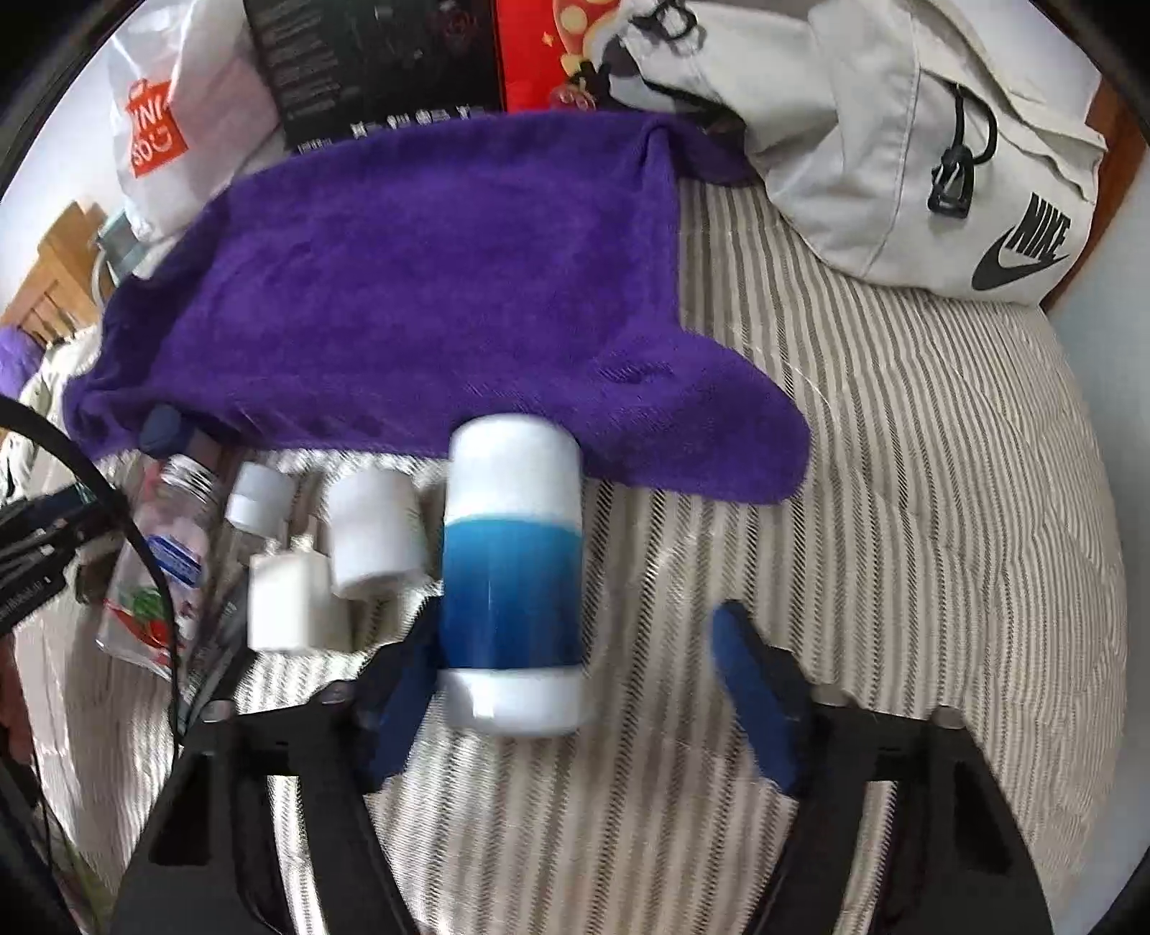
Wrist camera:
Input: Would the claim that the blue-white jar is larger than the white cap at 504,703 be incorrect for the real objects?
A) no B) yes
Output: A
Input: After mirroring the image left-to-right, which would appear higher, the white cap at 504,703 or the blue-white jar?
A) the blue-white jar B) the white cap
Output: A
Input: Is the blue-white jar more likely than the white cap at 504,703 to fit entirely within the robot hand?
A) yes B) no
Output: B
